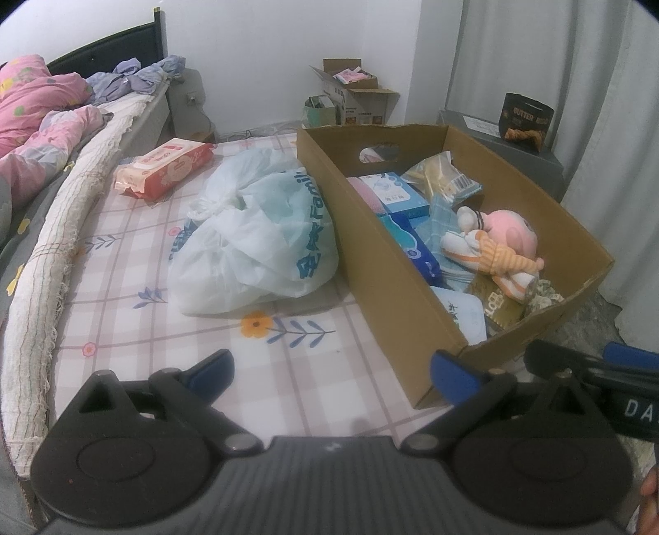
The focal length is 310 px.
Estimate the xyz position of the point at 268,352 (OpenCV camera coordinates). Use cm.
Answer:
(-6.6, 7.0, 29.1)

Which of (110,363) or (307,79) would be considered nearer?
(110,363)

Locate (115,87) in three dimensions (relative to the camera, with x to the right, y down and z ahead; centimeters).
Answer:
(-107.7, -94.4, 98.5)

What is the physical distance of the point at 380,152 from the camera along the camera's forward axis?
1.565ft

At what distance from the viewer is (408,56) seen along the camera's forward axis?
1.285 metres

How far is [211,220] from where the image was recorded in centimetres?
29.9

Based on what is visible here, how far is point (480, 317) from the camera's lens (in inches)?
10.46

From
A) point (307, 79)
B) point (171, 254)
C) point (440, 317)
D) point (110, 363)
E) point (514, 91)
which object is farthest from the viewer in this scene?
point (307, 79)

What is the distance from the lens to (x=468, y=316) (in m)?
0.266

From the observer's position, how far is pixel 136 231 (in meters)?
0.405

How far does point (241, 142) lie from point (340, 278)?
46.8cm

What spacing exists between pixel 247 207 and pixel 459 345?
0.232 meters

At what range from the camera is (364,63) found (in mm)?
1649

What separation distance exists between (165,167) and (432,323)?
50.0cm

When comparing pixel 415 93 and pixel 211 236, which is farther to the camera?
pixel 415 93

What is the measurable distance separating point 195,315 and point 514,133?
1207mm

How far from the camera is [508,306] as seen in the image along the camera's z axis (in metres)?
0.312

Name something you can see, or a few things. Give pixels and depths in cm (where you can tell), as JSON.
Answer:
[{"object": "rolled mat", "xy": [54, 255]}, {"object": "open carton", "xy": [354, 97], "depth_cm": 152.7}, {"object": "red wet-wipe pack", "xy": [163, 167], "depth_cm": 45.3}, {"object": "tied white plastic bag", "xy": [255, 239], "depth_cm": 27.4}, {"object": "cardboard box", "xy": [383, 284], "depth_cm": 26.5}]
